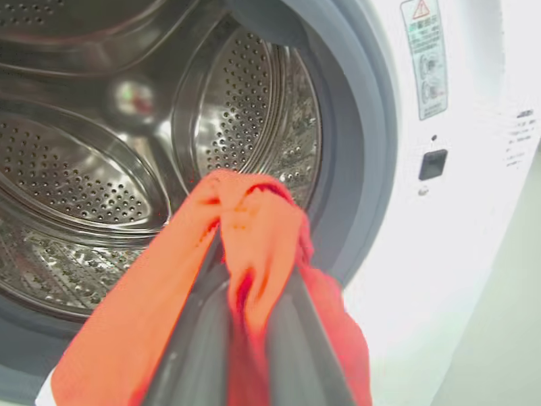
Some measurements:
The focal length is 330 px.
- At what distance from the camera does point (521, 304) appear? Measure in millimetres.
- About 730 mm from the camera.
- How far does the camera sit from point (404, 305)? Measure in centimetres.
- 32.7 cm from the camera.
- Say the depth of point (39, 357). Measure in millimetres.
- Maybe 228 mm.
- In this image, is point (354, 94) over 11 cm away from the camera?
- yes
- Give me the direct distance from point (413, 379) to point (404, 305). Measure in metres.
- 0.151 m
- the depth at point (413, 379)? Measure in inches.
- Around 16.2 in.
